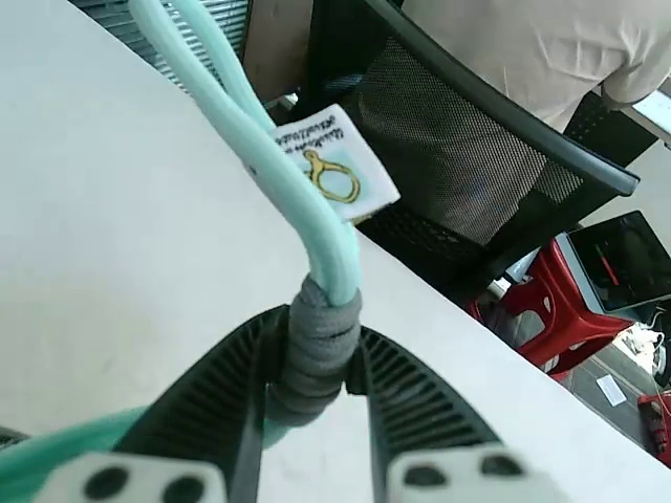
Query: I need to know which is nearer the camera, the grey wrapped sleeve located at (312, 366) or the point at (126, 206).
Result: Should be the grey wrapped sleeve located at (312, 366).
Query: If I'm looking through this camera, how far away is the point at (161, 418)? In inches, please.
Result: The depth is 3.4 in.
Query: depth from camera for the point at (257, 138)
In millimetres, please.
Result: Its depth is about 108 mm.
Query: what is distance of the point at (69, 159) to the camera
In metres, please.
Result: Depth: 0.455 m.
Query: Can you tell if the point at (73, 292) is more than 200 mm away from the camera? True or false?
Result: true
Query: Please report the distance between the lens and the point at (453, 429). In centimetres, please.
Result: It's about 9.1 cm away.
